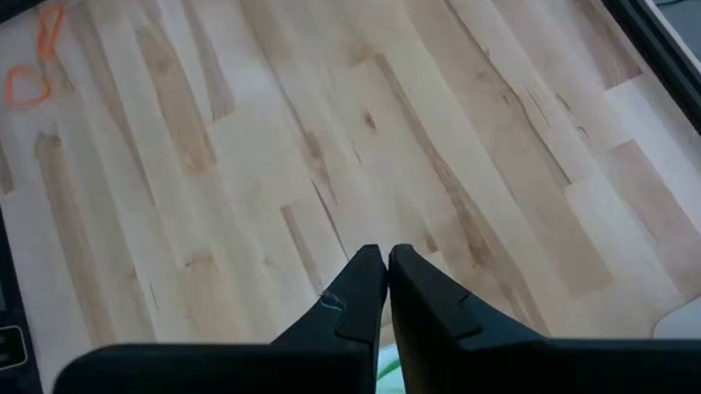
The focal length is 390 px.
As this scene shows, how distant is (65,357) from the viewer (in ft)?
1.394

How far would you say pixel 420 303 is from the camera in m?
0.074

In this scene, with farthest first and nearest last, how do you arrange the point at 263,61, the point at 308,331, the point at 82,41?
1. the point at 82,41
2. the point at 263,61
3. the point at 308,331

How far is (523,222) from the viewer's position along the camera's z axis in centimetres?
37.8

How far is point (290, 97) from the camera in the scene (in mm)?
443

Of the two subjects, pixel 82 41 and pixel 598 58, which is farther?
pixel 82 41

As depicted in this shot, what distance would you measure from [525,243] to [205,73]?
1.326 feet

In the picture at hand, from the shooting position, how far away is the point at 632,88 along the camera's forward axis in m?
0.386

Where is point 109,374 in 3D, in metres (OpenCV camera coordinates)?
(-0.021, 0.015, 0.033)

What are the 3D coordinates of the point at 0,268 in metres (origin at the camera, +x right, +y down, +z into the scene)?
(-0.412, 0.085, 0.458)

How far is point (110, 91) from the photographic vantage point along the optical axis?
48.3 cm

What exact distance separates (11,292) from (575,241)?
617 millimetres

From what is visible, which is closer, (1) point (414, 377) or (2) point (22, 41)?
(1) point (414, 377)

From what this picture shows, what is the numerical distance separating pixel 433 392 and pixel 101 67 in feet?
1.877

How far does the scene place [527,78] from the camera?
40.5cm

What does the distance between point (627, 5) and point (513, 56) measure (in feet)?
0.397

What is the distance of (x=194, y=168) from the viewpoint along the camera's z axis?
444 mm

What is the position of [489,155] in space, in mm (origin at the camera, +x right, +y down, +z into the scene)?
(142, -43, 396)

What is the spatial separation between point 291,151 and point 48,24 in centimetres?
39.3

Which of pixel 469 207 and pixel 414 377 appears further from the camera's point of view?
pixel 469 207

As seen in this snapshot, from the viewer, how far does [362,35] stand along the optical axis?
0.444 m

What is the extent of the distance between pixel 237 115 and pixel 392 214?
21.1 cm

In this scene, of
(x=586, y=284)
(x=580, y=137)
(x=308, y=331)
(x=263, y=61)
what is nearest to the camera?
(x=308, y=331)
